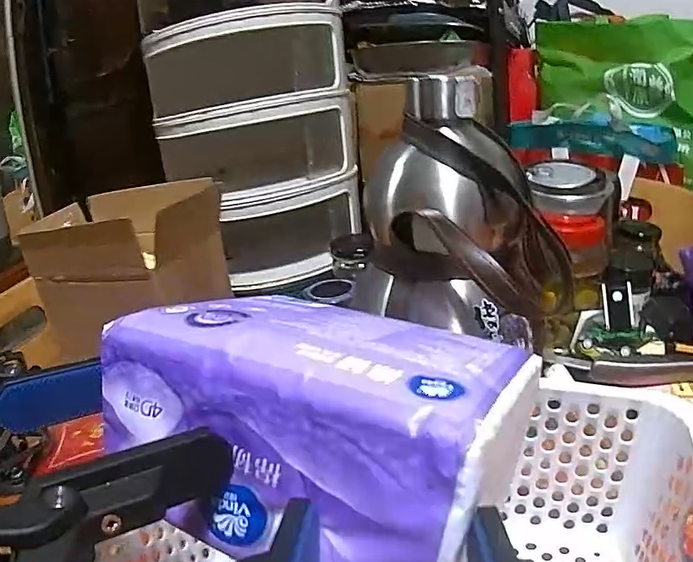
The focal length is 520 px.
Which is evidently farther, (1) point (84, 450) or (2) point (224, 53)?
(2) point (224, 53)

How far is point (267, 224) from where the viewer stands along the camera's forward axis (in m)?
0.57

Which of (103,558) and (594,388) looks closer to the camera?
(103,558)

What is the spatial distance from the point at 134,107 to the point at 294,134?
0.78 metres

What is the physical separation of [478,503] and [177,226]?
1.360ft

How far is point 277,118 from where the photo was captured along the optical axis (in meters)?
0.53

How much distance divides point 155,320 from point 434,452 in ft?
0.32

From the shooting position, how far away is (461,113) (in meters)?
0.35

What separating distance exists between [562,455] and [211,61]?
1.606 feet

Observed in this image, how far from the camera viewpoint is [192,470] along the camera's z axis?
0.12 m

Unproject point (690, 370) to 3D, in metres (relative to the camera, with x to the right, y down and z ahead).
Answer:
(0.318, 0.070, 0.394)

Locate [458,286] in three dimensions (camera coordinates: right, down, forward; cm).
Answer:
(7.9, 0.3, 35.8)

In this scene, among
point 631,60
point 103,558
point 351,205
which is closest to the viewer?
point 103,558

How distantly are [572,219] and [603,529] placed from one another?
0.925ft

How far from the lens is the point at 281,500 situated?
4.77 inches

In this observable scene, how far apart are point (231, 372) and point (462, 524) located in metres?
0.07

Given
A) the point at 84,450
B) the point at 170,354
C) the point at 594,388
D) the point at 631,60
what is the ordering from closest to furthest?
the point at 170,354
the point at 594,388
the point at 84,450
the point at 631,60

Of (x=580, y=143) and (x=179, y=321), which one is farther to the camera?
(x=580, y=143)

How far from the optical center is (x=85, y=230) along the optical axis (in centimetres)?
44.7

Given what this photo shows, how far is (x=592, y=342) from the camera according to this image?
0.45 meters

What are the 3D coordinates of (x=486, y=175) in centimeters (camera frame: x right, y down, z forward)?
(9.2, -7.3, 33.3)

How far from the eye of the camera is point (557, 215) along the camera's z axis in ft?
1.47

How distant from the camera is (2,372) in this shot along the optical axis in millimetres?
141
